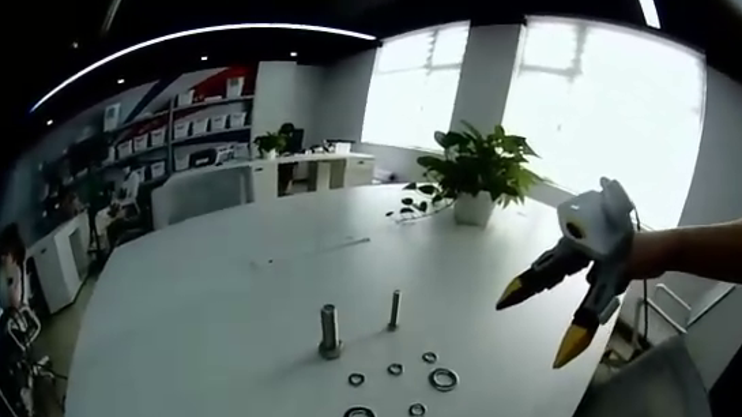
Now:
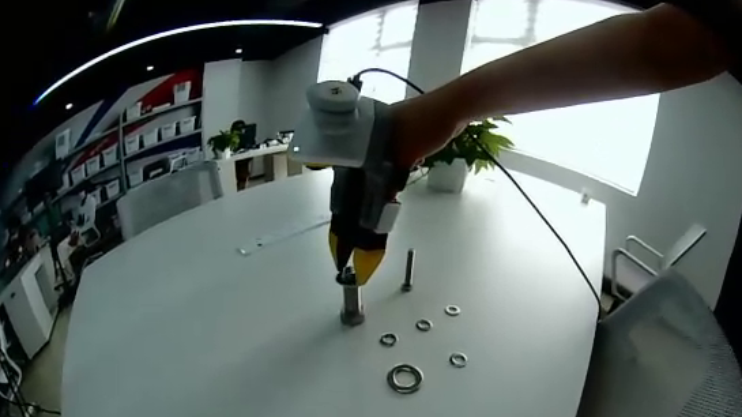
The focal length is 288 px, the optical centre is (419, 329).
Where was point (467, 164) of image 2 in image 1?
[492, 198]
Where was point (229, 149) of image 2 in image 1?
[275, 150]
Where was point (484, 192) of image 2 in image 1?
[512, 227]
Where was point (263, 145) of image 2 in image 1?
[309, 151]
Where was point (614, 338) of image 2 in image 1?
[601, 405]
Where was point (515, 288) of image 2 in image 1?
[507, 338]
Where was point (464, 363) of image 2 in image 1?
[423, 413]
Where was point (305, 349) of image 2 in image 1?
[282, 374]
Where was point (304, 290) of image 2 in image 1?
[297, 316]
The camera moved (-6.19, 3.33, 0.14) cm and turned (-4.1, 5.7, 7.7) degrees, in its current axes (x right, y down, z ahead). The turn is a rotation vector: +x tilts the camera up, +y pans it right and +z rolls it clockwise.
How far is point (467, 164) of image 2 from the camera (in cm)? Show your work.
In image 1: (492, 198)
Lens distortion: too large to triangulate
Depth ≈ 82.6 cm
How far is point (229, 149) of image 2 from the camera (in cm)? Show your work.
In image 1: (275, 150)
Lens distortion: too large to triangulate
Depth ≈ 220.3 cm
